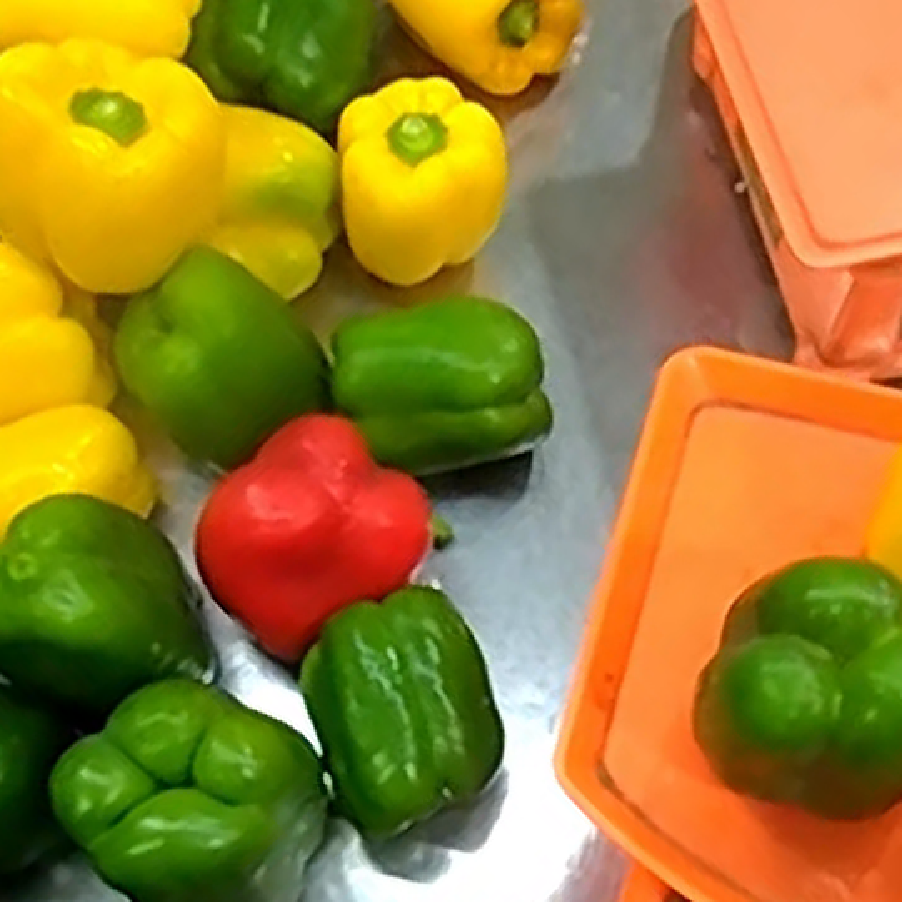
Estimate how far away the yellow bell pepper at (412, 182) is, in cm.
63.4
